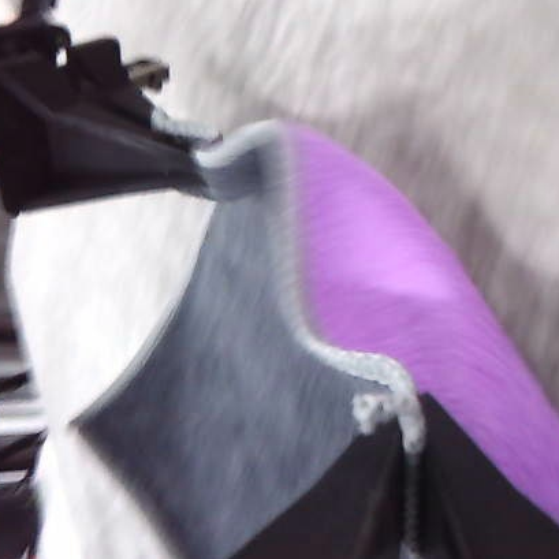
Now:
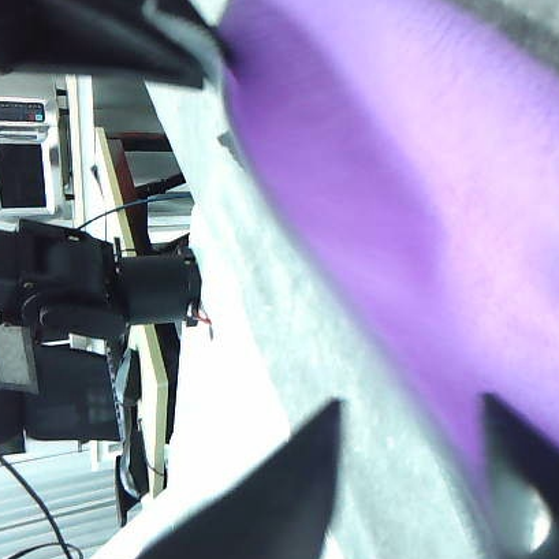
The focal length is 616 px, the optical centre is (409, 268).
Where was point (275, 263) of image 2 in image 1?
[122, 528]
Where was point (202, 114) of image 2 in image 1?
[69, 353]
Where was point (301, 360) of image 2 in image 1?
out of view
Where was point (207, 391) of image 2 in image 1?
out of view
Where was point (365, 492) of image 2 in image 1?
out of view
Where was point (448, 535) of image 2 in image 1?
out of view
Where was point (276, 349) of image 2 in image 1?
out of view
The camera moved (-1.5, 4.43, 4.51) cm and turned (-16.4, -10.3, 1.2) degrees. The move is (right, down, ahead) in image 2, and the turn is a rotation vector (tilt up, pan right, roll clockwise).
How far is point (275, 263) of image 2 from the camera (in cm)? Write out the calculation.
Match in image 1: (122, 528)
Lens distortion: small
With the camera's turn undone = (122, 528) rotated by (16.4, 10.3, -1.2) degrees = (266, 333)
Disparity in y = 333 - 263 = 70 px
Pixels from centre = 333 - 268 = 65 px
Depth = (focal length * move down - pixels from centre * move ahead) / disparity = (616 * 4.43 - 65 * 4.51) / 70 = (2728.88 - 293.15) / 70 = 2435.73 / 70 = 34.8 cm
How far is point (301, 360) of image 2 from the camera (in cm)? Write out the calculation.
Match in image 1: out of view, so can't triangulate
Depth by eye: about 33.0 cm
